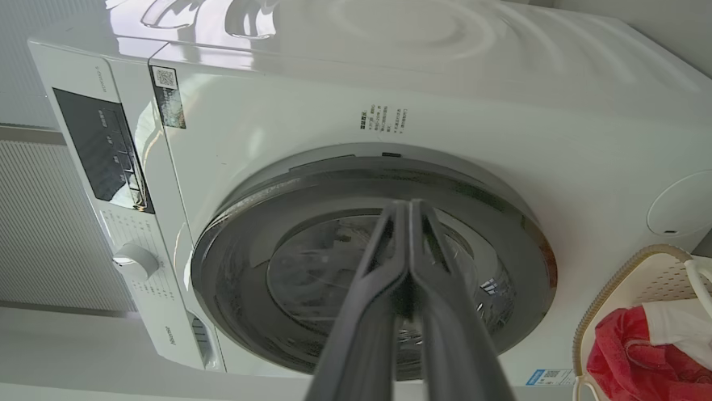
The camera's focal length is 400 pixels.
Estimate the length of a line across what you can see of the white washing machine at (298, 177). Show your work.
Actual size ≈ 79.2 cm
Opposite edges: (71, 146), (704, 233)
Apparent size = √((704 - 71)² + (233 - 146)²) = 639 px
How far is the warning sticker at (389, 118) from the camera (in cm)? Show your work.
Actual size ≈ 4.9 cm
Opposite edges: (360, 115), (406, 121)
Apparent size = √((406 - 360)² + (121 - 115)²) = 46 px
Distance from the camera = focal length · actual size / apparent size = 400 · 4.9 / 46 = 42.6 cm
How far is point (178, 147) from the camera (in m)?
0.436
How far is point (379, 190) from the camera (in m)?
0.415
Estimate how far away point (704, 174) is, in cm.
46.1
